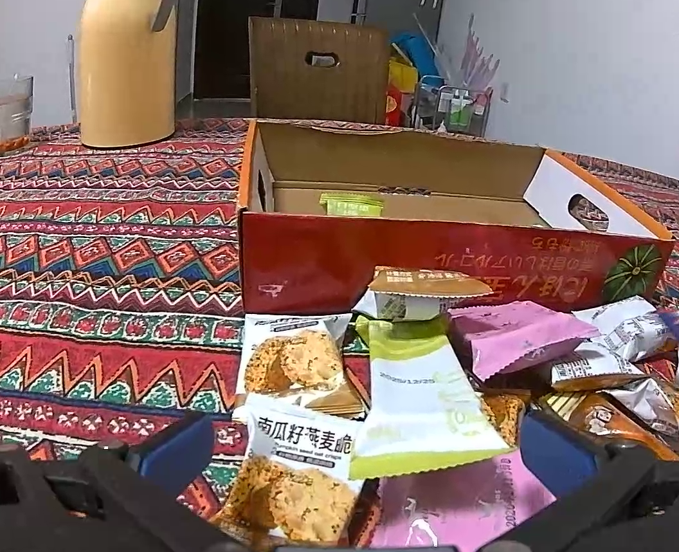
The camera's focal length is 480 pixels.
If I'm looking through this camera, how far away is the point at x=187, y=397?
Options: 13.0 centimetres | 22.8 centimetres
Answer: 22.8 centimetres
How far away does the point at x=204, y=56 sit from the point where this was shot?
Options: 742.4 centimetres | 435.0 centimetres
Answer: 435.0 centimetres
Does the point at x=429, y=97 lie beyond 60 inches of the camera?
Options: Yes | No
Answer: Yes
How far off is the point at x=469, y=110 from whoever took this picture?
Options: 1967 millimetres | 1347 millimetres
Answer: 1967 millimetres
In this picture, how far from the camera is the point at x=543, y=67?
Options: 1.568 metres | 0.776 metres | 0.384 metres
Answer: 1.568 metres
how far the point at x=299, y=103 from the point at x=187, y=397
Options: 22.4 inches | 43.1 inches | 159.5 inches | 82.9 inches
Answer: 43.1 inches
